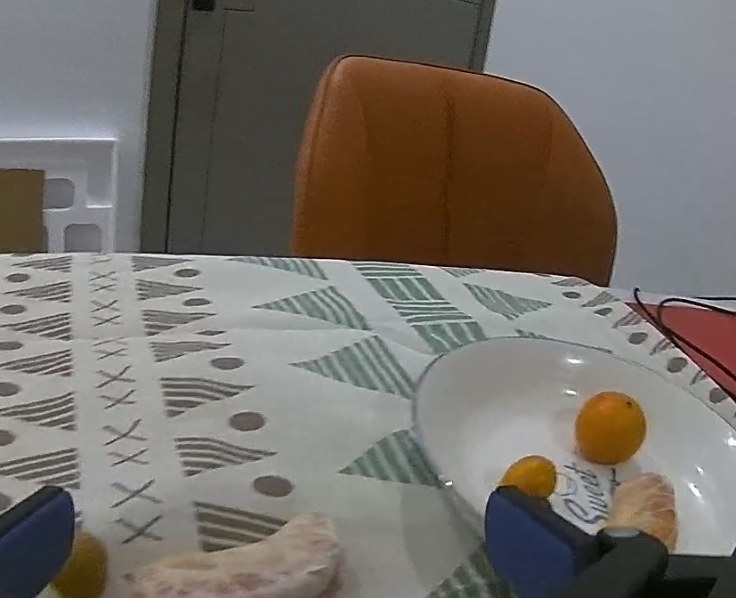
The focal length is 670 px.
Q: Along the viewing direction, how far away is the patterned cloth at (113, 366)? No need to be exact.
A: about 35 centimeters
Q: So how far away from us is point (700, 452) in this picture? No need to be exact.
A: about 35 centimeters
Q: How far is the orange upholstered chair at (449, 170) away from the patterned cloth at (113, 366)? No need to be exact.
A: about 60 centimeters
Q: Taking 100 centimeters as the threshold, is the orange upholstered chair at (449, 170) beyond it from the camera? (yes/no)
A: no
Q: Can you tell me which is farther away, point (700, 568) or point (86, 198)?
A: point (86, 198)
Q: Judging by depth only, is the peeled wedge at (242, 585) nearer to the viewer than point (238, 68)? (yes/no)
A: yes
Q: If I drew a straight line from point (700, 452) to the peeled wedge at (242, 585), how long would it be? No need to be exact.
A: about 28 centimeters
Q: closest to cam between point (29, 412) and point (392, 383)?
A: point (29, 412)
